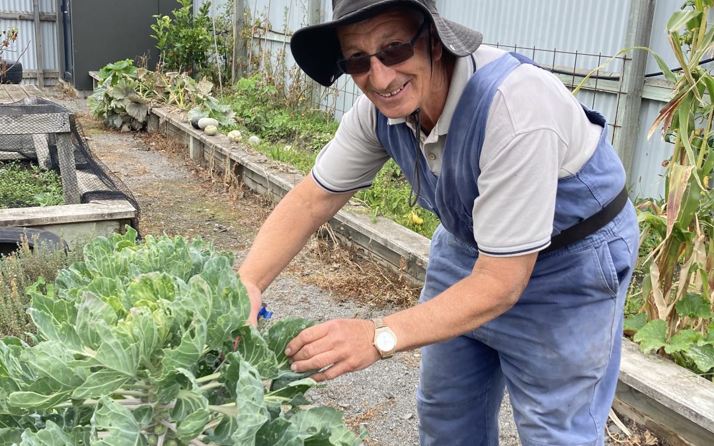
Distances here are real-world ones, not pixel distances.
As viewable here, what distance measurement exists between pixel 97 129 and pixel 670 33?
8.94 metres

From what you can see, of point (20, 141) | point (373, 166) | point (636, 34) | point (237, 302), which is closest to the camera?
point (237, 302)

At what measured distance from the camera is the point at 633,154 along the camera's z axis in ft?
15.9

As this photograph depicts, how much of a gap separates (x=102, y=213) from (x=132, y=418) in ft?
11.4

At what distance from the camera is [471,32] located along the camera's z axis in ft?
6.18

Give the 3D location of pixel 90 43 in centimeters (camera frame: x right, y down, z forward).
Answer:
(-499, -336, 1295)

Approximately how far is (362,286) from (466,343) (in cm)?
244

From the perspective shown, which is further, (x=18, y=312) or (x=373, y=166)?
(x=18, y=312)

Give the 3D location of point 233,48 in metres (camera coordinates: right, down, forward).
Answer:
(-1.90, -2.69, 10.66)

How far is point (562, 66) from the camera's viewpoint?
211 inches

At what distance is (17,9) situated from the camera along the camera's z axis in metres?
13.9

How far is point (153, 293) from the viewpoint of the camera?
4.30 ft

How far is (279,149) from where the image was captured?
23.6ft

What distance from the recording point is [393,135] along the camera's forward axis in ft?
7.07

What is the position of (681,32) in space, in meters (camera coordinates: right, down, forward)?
(2.19, -1.29, 4.67)

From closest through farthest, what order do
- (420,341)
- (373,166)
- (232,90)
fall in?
(420,341) < (373,166) < (232,90)

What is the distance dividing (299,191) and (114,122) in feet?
28.6

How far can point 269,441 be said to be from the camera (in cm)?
138

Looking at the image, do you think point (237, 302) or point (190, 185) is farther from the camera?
point (190, 185)

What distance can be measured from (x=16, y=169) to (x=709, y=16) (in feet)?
18.2

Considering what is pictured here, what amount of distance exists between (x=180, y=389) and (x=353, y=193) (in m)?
1.19

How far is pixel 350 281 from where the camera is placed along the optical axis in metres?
4.86

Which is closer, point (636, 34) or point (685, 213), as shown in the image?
point (685, 213)
